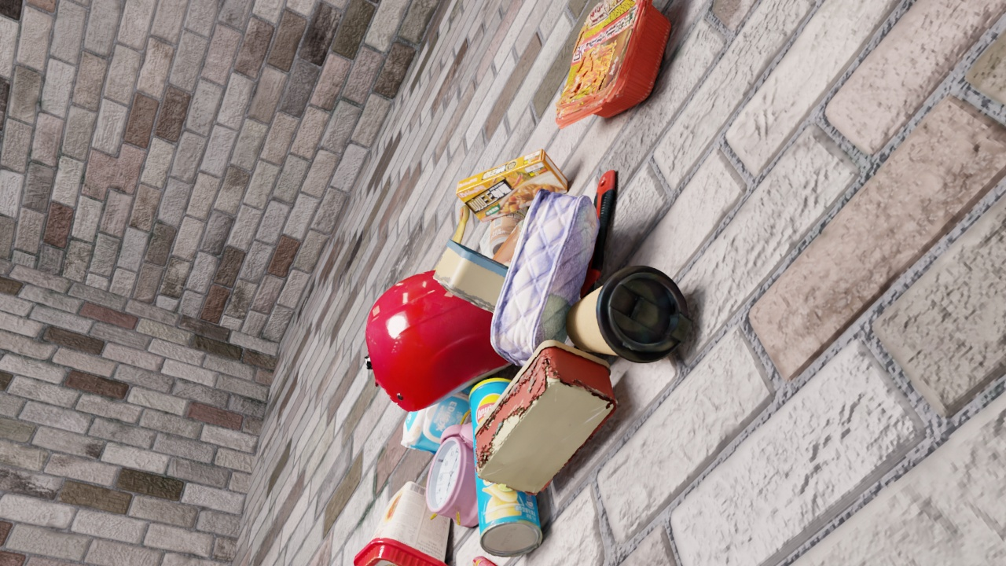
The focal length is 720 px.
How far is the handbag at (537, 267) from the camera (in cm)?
81.5
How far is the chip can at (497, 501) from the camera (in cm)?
86.1
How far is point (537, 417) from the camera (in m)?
0.714
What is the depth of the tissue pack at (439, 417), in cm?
106.0
